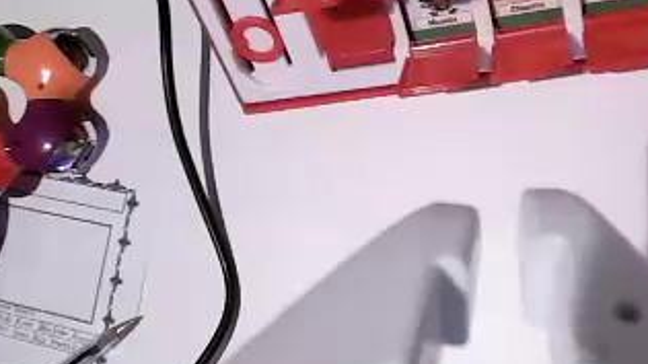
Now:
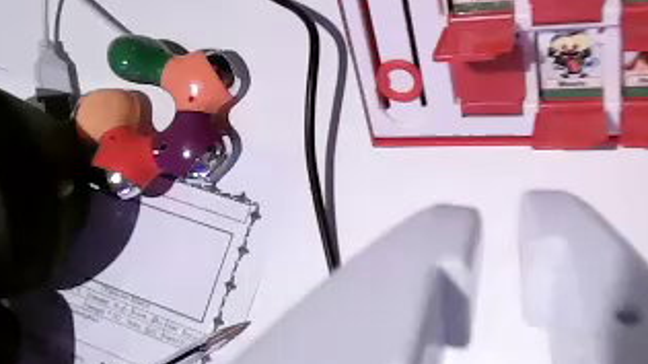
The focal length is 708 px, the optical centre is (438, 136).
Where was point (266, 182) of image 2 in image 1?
[139, 166]
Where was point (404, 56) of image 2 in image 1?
[255, 12]
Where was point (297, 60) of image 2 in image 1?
[147, 29]
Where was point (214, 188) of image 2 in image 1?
[85, 179]
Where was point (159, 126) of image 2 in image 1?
[15, 120]
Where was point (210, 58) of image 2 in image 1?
[58, 39]
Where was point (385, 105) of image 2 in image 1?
[249, 68]
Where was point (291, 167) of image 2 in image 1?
[160, 147]
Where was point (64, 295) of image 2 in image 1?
out of view
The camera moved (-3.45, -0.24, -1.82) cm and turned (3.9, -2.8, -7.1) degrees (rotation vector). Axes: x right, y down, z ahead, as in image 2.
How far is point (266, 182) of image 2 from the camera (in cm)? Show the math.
In image 1: (139, 166)
Lens distortion: small
Without the rotation = (139, 166) rotated by (-3.9, 2.8, 7.1) degrees = (174, 179)
Disparity in x = 174 - 266 = -92 px
Pixels from centre = 174 - 438 = -264 px
Depth = (focal length * move right - pixels from centre * move ahead) / disparity = (708 * (-3.45) - (-264) * (-1.82)) / (-92) = (-2442.6 - 480.48) / (-92) = -2923.08 / (-92) = 31.8 cm
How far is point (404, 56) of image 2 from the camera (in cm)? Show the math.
In image 1: (255, 12)
Lens distortion: small
Without the rotation = (255, 12) rotated by (-3.9, 2.8, 7.1) degrees = (306, 43)
Disparity in x = 306 - 404 = -98 px
Pixels from centre = 306 - 438 = -132 px
Depth = (focal length * move right - pixels from centre * move ahead) / disparity = (708 * (-3.45) - (-132) * (-1.82)) / (-98) = (-2442.6 - 240.24) / (-98) = -2682.84 / (-98) = 27.4 cm
